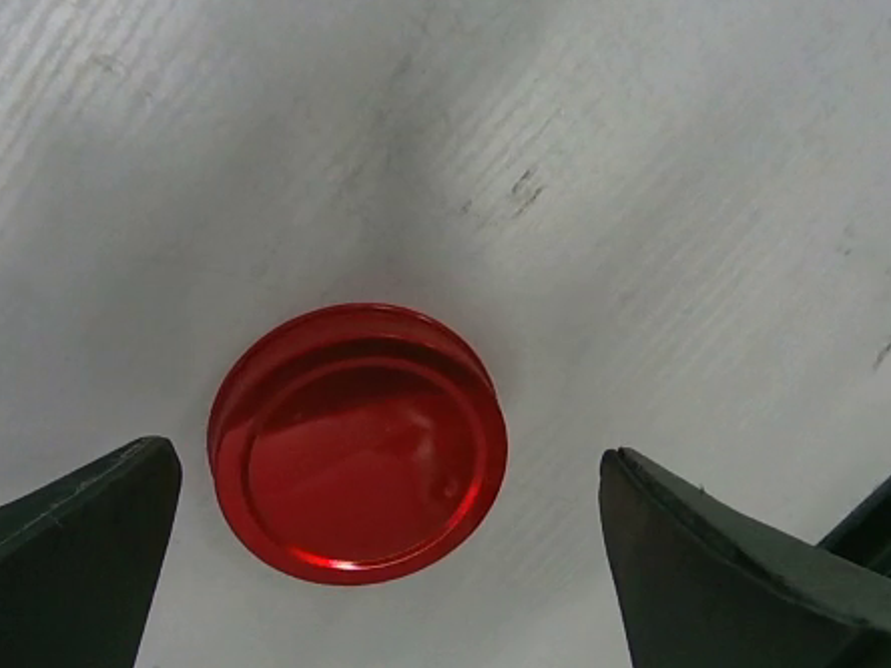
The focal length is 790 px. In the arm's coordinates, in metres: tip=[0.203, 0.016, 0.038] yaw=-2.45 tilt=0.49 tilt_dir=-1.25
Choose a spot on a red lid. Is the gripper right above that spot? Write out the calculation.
Red lid: at (358, 444)
Going straight down, the gripper lands at: (377, 434)
Gap right in the picture ≈ -0.004 m
Gap up in the picture ≈ -0.002 m
Picture right, in the arm's axes = (cos(yaw), sin(yaw)) = (cos(-2.45), sin(-2.45)) = (-0.770, -0.638)
Picture up, in the arm's axes = (-sin(yaw), cos(yaw)) = (0.638, -0.770)
Move = gap right · picture right + gap up · picture up = -0.004 · (-0.770, -0.638) + (-0.002) · (0.638, -0.770) = (0.002, 0.004) m
Goal = tip + move = (0.203, 0.016) + (0.002, 0.004) = (0.205, 0.020) m
Distance to move = √(0.002² + 0.004²) = 0.004 m
Lined up (within 0.02 m)? 0.004 < 0.02, so yes
